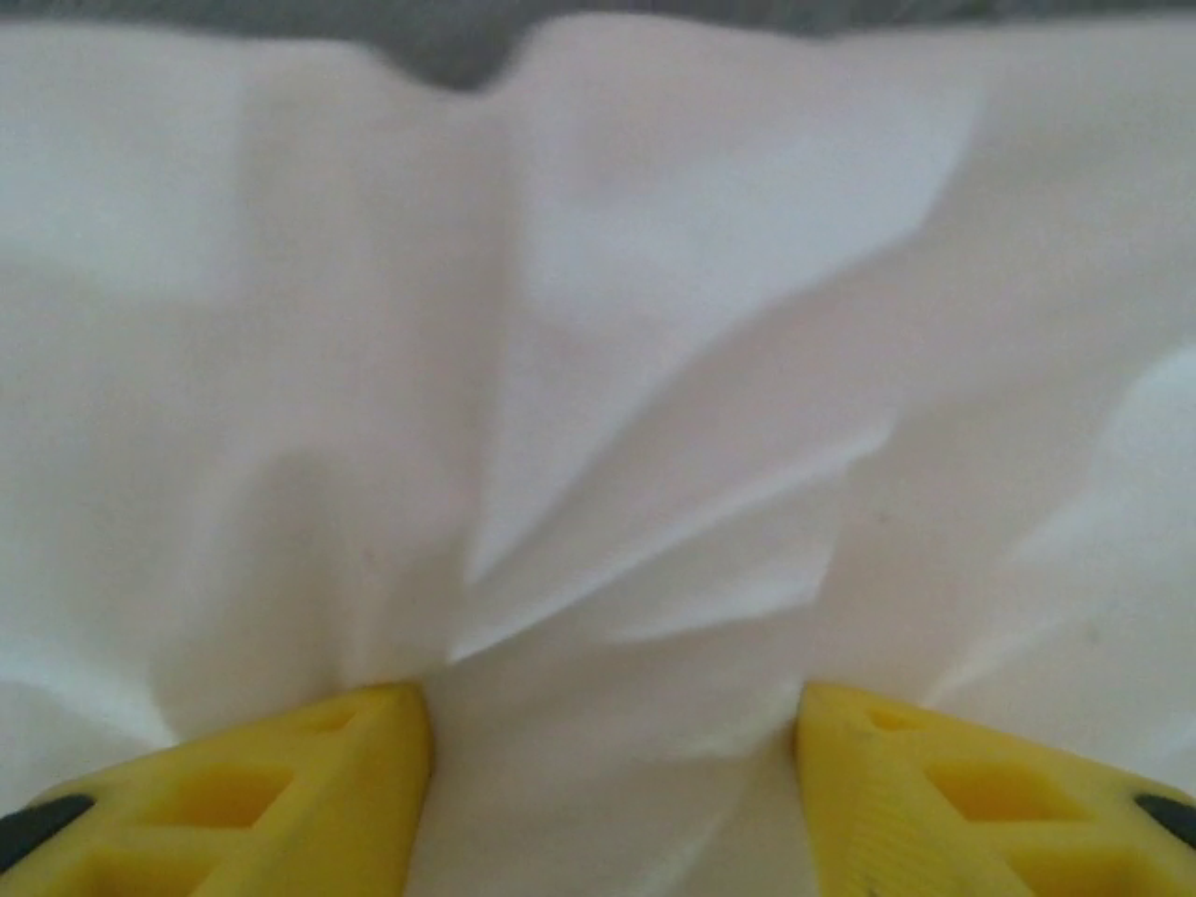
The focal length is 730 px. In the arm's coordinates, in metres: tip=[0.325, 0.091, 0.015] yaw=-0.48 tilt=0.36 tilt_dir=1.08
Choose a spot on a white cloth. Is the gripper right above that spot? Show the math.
White cloth: at (662, 382)
Where the gripper would land: (608, 707)
Gap right in the picture ~ 0.007 m
Gap up in the picture ~ 0.042 m
Picture right, in the arm's axes = (cos(yaw), sin(yaw)) = (cos(-0.48), sin(-0.48)) = (0.887, -0.462)
Picture up, in the arm's axes = (-sin(yaw), cos(yaw)) = (0.462, 0.887)
Move = gap right * picture right + gap up * picture up = 0.007 * (0.887, -0.462) + 0.042 * (0.462, 0.887) = (0.026, 0.034) m
Goal = tip + move = (0.325, 0.091) + (0.026, 0.034) = (0.351, 0.125) m
Distance to move = sqrt(0.026**2 + 0.034**2) = 0.043 m
Lined up (within 0.02 m)? 0.043 >= 0.02, so no
